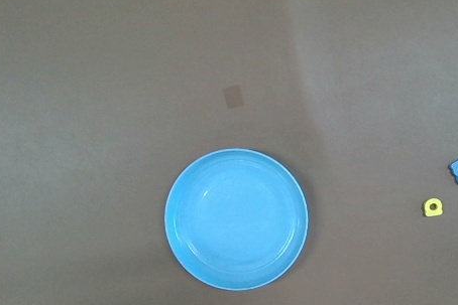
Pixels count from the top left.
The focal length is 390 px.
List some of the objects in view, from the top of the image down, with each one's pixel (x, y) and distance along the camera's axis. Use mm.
- yellow plastic letter: [432, 207], 561 mm
- blue plate: [236, 219], 559 mm

